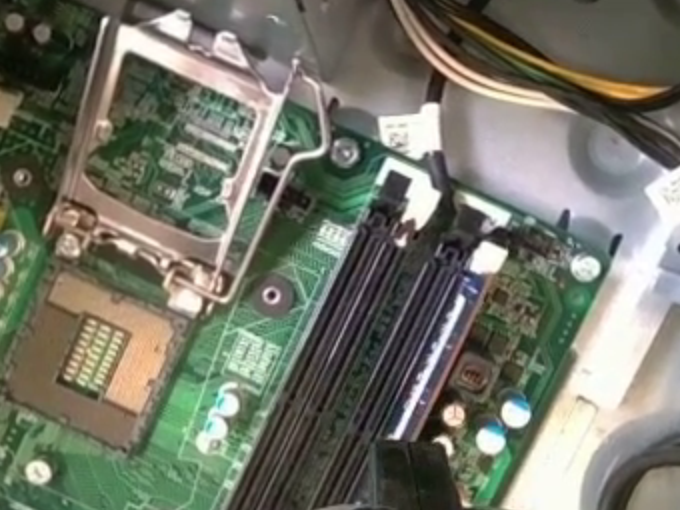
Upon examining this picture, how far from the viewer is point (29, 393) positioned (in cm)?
22.0

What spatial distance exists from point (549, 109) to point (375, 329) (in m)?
0.079

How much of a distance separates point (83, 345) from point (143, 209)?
0.041 m

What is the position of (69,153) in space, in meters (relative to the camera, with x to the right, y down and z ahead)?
(-0.068, -0.026, 0.200)

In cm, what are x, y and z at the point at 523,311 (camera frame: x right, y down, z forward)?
(5.0, 1.5, 21.7)

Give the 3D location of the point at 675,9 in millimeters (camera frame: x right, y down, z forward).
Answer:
(94, -69, 218)

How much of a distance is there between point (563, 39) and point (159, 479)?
16.7cm

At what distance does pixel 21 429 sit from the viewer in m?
0.223

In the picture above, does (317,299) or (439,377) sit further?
(317,299)

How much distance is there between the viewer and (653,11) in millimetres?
218

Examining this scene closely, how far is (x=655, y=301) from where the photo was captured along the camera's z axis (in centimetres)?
22.0

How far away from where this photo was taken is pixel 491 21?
0.672 ft

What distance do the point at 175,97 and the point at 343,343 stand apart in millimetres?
80

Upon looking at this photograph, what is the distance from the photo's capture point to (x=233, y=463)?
0.223 m

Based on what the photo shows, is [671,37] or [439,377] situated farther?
[671,37]

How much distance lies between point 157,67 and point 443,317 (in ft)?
0.333

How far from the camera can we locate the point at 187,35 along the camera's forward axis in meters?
0.185

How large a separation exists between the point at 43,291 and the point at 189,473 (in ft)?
0.212

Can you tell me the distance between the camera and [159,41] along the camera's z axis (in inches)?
7.39

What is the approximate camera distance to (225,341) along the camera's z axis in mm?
219
